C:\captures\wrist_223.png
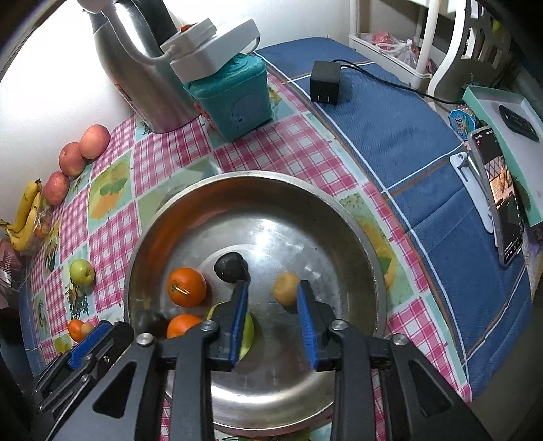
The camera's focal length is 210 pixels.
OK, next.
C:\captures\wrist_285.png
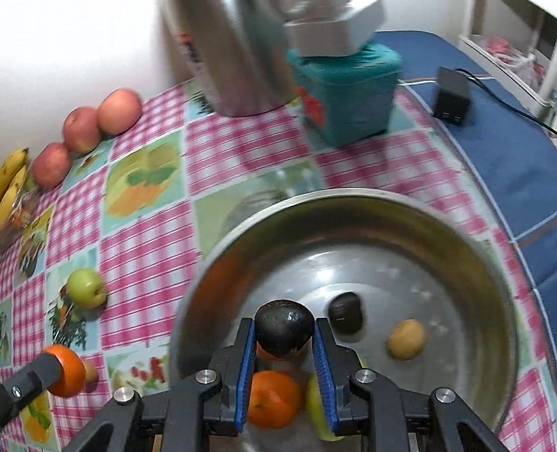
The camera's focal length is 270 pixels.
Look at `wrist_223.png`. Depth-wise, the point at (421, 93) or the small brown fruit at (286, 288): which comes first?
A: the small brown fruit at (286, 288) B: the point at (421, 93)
A: the small brown fruit at (286, 288)

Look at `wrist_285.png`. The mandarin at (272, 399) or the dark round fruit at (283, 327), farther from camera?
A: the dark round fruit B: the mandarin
B: the mandarin

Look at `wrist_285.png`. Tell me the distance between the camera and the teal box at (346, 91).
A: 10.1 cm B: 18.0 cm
B: 18.0 cm

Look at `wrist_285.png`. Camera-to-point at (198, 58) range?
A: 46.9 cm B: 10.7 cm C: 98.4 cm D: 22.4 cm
D: 22.4 cm

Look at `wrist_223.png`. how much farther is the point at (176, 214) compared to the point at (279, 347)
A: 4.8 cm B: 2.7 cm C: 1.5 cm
B: 2.7 cm

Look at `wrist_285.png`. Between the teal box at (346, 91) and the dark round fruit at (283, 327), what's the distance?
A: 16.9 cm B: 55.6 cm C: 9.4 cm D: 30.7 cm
A: 16.9 cm

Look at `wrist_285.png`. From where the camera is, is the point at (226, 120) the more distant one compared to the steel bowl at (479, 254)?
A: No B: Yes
B: Yes

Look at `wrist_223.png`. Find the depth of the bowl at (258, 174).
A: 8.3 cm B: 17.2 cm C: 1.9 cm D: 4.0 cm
B: 17.2 cm

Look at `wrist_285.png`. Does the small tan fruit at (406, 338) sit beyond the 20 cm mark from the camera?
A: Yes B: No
B: No

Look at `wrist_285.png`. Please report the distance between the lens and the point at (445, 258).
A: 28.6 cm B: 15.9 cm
B: 15.9 cm

